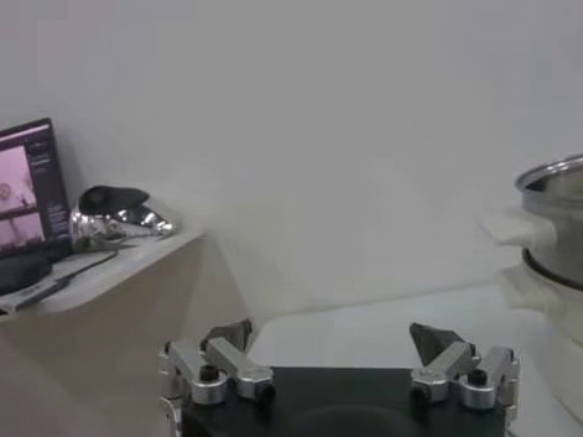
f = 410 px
From end to end, how long is the handle at 519,228?
A: 64 millimeters B: 128 millimeters C: 90 millimeters D: 182 millimeters
=> A: 64 millimeters
distance from camera to the handle at 519,228?
A: 614 millimeters B: 330 millimeters
=> B: 330 millimeters
